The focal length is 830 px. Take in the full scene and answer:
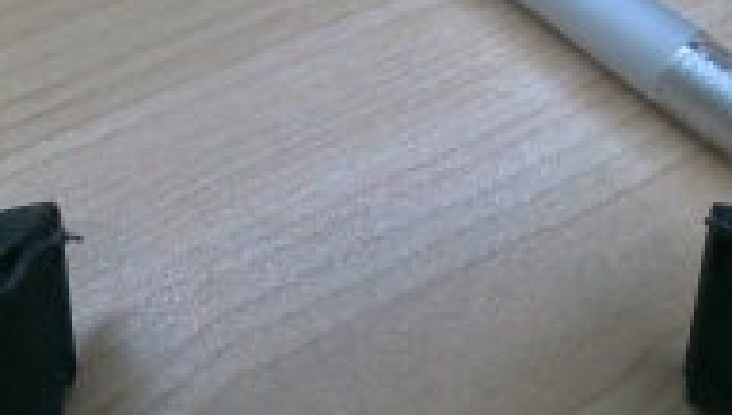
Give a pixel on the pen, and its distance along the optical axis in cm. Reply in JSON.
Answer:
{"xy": [714, 100], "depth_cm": 11.9}

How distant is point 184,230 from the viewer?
111mm

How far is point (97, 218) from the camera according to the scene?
111mm

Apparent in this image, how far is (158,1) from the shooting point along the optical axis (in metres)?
0.130

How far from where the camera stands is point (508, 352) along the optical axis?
0.107 m

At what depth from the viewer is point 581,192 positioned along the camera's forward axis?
4.69 inches

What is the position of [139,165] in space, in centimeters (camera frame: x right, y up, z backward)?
(-3.2, 0.6, -11.6)

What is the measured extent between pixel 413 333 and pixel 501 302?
1.2cm

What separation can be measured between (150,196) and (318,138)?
25 millimetres

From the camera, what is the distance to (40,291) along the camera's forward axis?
7.9 centimetres

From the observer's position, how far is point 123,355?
0.336 feet

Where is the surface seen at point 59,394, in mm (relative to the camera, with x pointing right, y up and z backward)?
(-37, -22, -96)

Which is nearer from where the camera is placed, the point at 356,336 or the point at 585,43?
the point at 356,336

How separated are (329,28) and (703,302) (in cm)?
6.9

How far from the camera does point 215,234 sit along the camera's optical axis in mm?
112
